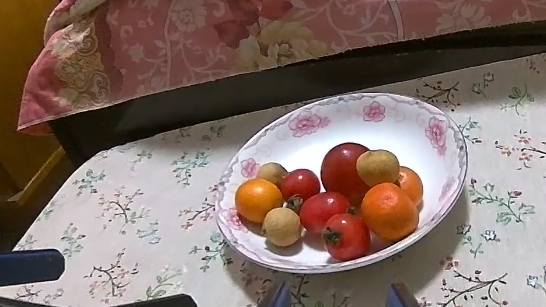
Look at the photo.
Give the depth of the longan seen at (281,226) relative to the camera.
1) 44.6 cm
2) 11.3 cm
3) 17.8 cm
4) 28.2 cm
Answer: 4
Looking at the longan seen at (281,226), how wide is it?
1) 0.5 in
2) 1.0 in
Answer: 2
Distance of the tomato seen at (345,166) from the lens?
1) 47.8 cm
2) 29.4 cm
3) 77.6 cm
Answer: 2
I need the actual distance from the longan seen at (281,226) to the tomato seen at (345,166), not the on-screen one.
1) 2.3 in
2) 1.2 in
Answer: 1
